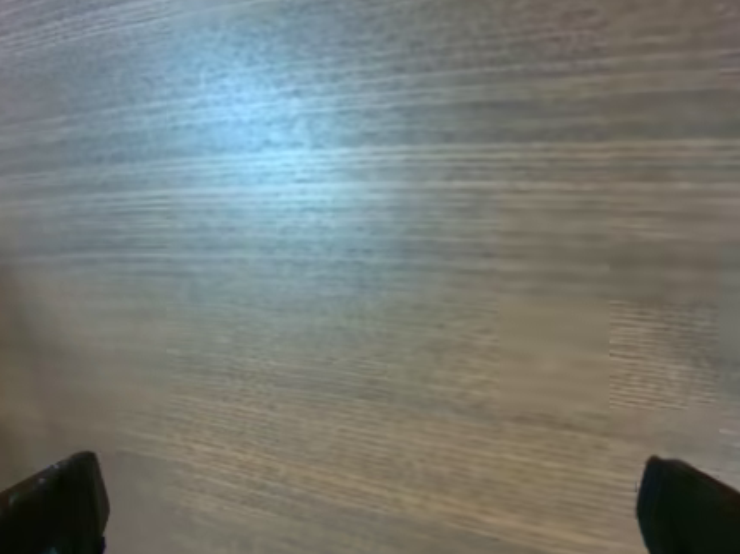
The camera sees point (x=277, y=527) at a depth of 10.5 inches.
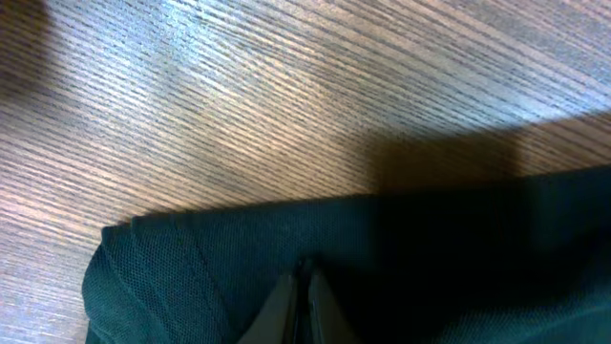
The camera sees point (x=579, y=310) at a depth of 4.6 inches.
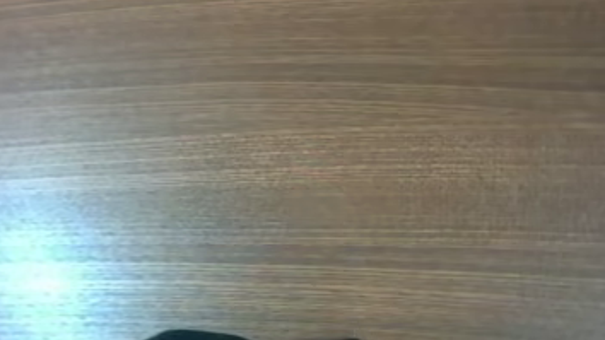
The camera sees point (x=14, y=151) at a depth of 16.7 inches.
